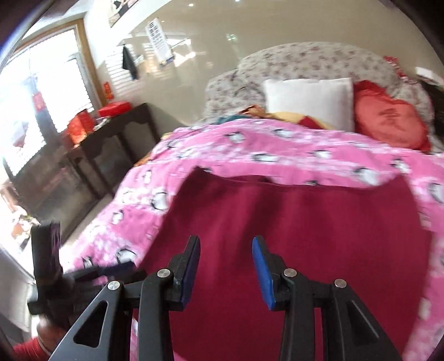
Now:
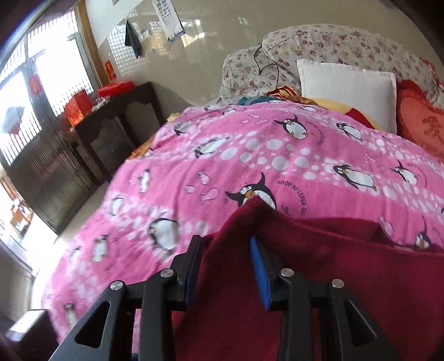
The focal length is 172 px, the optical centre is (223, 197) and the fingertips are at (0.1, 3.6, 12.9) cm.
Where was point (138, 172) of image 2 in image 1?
[143, 173]
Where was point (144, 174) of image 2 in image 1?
[147, 174]
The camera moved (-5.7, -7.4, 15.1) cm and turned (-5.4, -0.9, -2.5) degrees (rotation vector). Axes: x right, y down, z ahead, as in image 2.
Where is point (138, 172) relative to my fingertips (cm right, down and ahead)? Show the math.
Match in image 1: (143, 173)
Lens distortion: too large to triangulate
Depth ≈ 28.6 cm
Right of the camera ≈ -15.4 cm
Down from the camera ≈ -4.6 cm
From the fingertips = (right, down, depth) - fingertips = (-15.4, -4.6, 28.6) - (0.1, 3.6, 12.9) = (-15.5, -8.2, 15.7) cm
Would closing now pinch that exact spot? no
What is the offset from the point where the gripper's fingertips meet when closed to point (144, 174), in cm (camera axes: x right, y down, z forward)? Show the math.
Match in image 1: (147, 174)
Lens distortion: too large to triangulate
Depth ≈ 26.3 cm
Right of the camera ≈ -13.0 cm
Down from the camera ≈ -3.8 cm
From the fingertips = (right, down, depth) - fingertips = (-13.0, -3.8, 26.3) - (0.1, 3.6, 12.9) = (-13.1, -7.4, 13.4) cm
Would closing now pinch that exact spot? no
